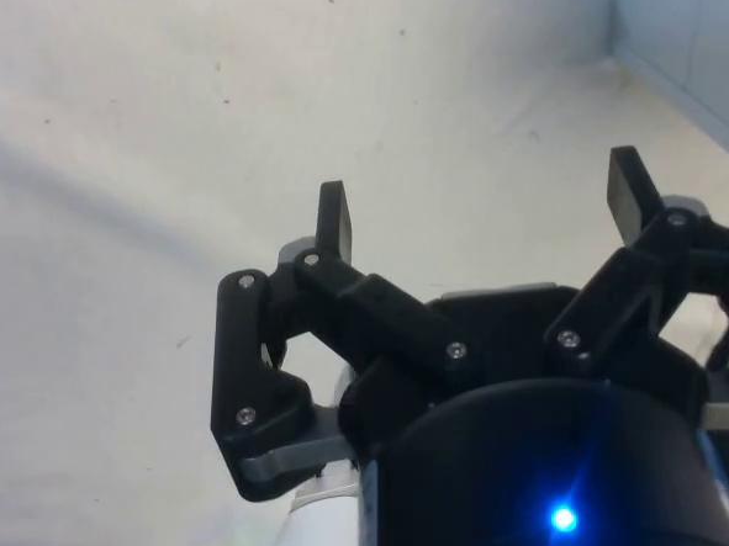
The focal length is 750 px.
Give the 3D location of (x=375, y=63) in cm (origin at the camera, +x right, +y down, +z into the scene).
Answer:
(0.8, -14.8, 53.2)

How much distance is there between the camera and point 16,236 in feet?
1.790

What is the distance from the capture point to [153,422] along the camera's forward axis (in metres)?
0.698

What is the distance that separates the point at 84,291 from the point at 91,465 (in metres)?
0.210

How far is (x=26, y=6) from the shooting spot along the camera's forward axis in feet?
1.493

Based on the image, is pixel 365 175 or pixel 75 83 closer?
pixel 75 83

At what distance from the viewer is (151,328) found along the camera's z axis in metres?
0.630

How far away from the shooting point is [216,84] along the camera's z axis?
0.514m

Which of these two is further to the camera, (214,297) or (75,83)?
(214,297)

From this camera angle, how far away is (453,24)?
0.528 m

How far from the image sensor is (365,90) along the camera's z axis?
1.784 ft

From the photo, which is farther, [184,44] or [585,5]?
[585,5]

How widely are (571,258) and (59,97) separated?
0.454m

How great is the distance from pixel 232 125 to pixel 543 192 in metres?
0.272

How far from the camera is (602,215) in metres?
0.675

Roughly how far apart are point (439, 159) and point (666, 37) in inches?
7.21

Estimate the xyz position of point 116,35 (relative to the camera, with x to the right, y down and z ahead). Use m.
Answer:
(-0.155, -0.149, 0.478)

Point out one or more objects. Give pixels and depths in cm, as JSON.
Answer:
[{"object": "chest", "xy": [701, 38], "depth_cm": 45.4}]
